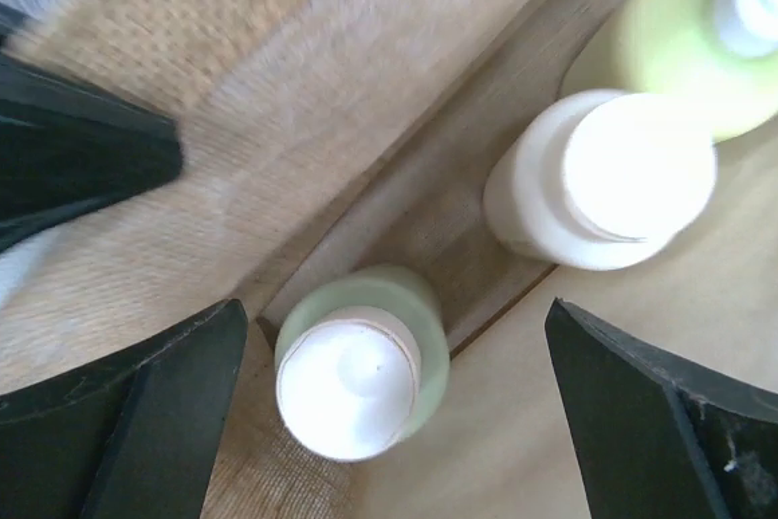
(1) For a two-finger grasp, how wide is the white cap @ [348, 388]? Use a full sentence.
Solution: In reality, the white cap @ [348, 388] is 46 mm wide.
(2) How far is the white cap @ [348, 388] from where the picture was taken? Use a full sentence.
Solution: The white cap @ [348, 388] has a depth from the camera of 166 mm.
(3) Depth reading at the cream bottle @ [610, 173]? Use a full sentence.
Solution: The cream bottle @ [610, 173] sits 159 mm from the camera.
